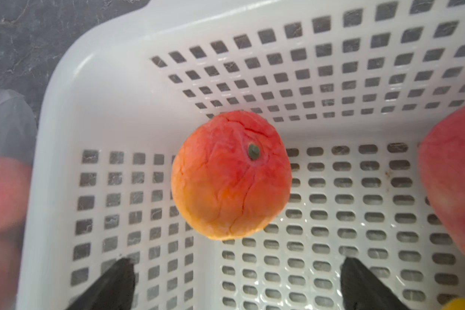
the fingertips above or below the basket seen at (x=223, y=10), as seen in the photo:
below
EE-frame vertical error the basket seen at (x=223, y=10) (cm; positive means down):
-8.4
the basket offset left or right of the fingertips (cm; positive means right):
-0.5
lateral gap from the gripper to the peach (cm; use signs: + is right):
-0.3
